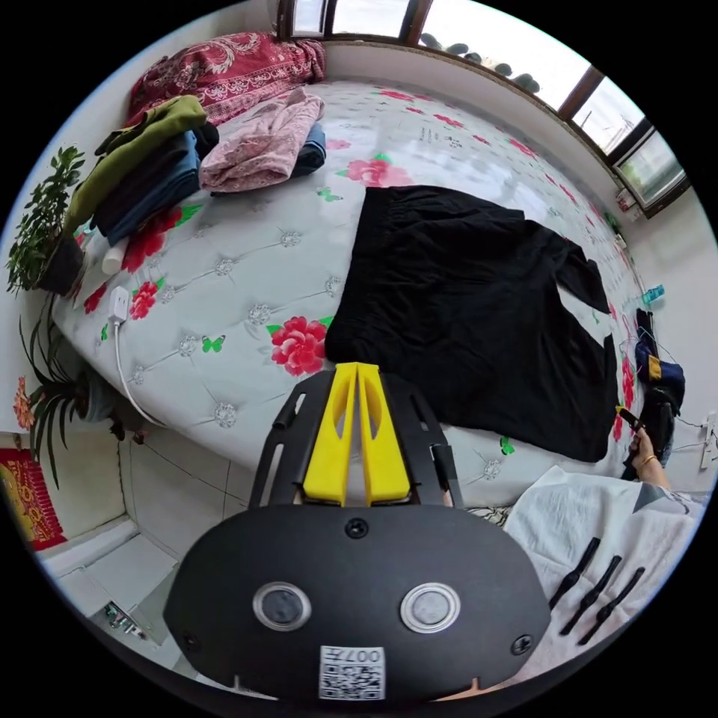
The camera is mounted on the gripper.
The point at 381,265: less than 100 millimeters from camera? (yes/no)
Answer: No
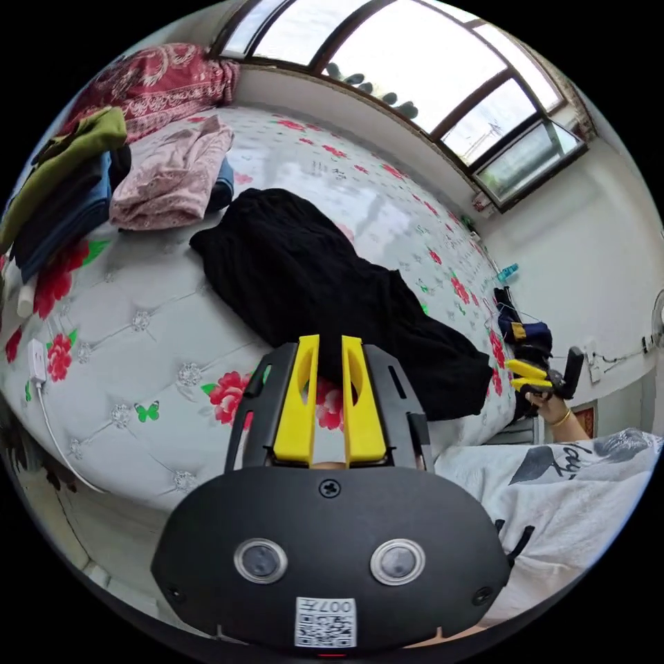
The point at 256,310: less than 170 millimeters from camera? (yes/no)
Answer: No
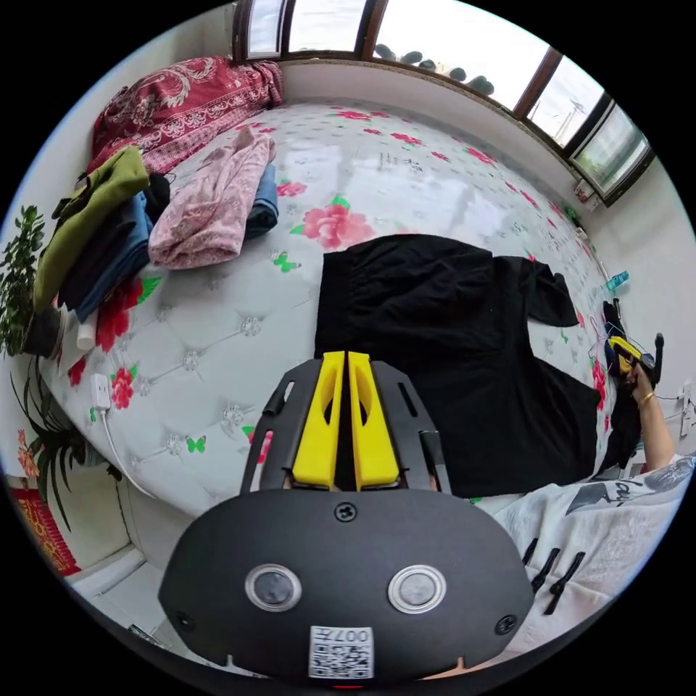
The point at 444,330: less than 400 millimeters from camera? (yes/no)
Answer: Yes
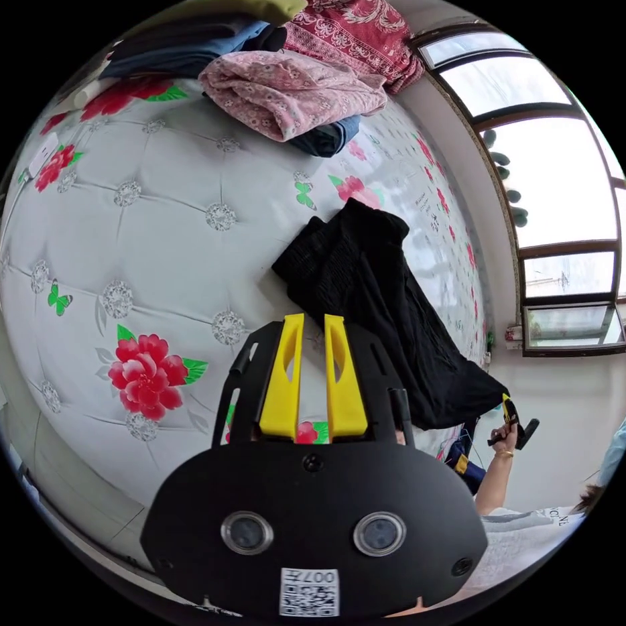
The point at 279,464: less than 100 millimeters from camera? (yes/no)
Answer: Yes
